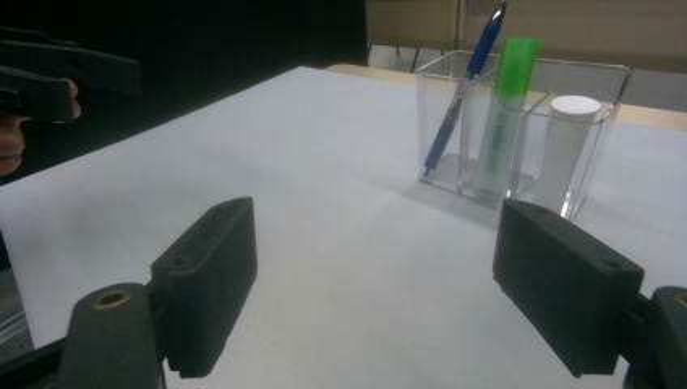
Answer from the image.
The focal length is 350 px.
To centre the holder near (x=556, y=136), which direction would be counterproductive to pan, left or right?
a: left b: right
Answer:
a
Suppose a sheet of paper hides the photo's right half. Would most of the holder near (x=556, y=136) be hidden?
a: yes b: no
Answer:
a
